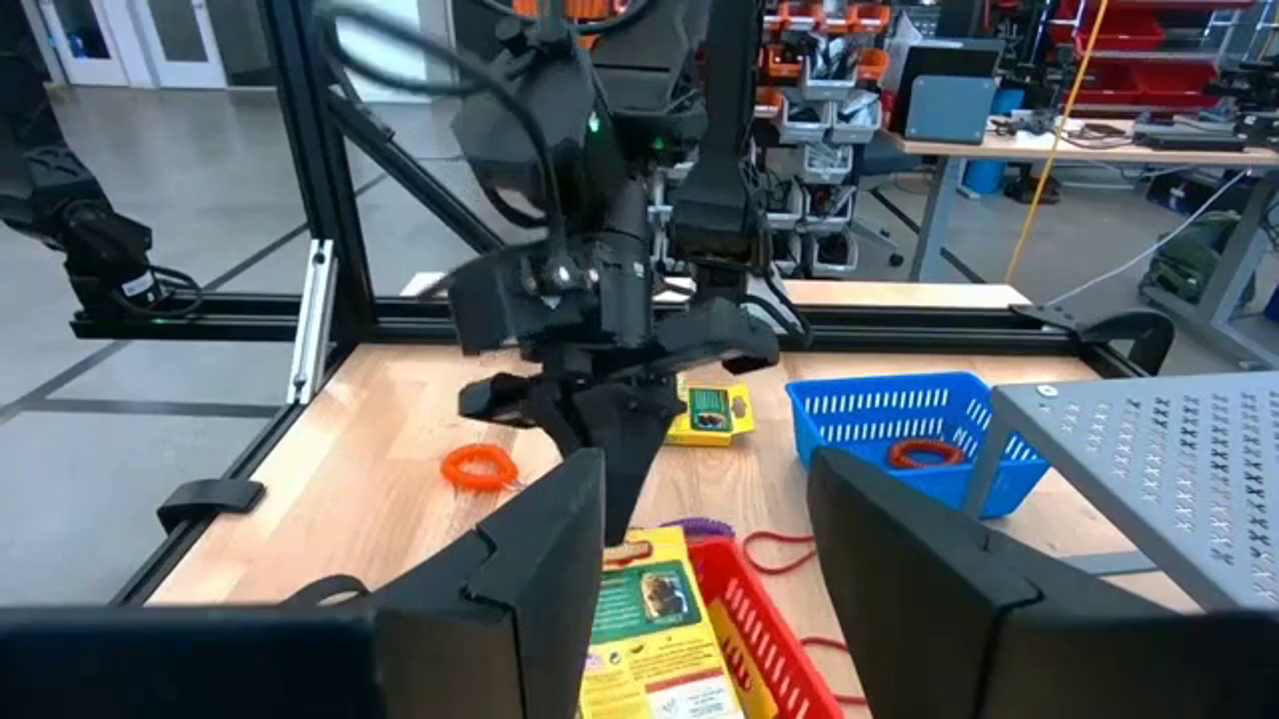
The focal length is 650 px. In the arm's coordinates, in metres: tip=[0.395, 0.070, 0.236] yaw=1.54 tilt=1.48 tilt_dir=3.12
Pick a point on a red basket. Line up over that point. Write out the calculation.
Red basket: at (730, 586)
Going straight down, the gripper lands: below the picture
Error right in the picture ≈ 0.030 m
Error up in the picture ≈ 0.157 m
Picture right, in the arm's axes = (cos(yaw), sin(yaw)) = (cos(1.54), sin(1.54)) = (0.031, 1.000)
Picture up, in the arm's axes = (-sin(yaw), cos(yaw)) = (-1.000, 0.031)
Move = error right × picture right + error up × picture up = 0.030 × (0.031, 1.000) + 0.157 × (-1.000, 0.031) = (-0.156, 0.035) m
New position = tip + move = (0.395, 0.070) + (-0.156, 0.035) = (0.239, 0.105) m
Distance to move = √((-0.156)² + 0.035²) = 0.160 m
Lined up to begin with (within 0.02 m)? 0.160 ≥ 0.02, so no
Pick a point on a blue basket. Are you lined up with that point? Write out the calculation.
Blue basket: at (864, 412)
Going straight down, the gripper lands: below the picture
Error right in the picture ≈ 0.154 m
Error up in the picture ≈ 0.340 m
Picture right, in the arm's axes = (cos(yaw), sin(yaw)) = (cos(1.54), sin(1.54)) = (0.031, 1.000)
Picture up, in the arm's axes = (-sin(yaw), cos(yaw)) = (-1.000, 0.031)
Move = error right × picture right + error up × picture up = 0.154 × (0.031, 1.000) + 0.340 × (-1.000, 0.031) = (-0.335, 0.165) m
New position = tip + move = (0.395, 0.070) + (-0.335, 0.165) = (0.060, 0.235) m
Distance to move = √((-0.335)² + 0.165²) = 0.373 m
Lined up (within 0.02 m)? 0.373 ≥ 0.02, so no
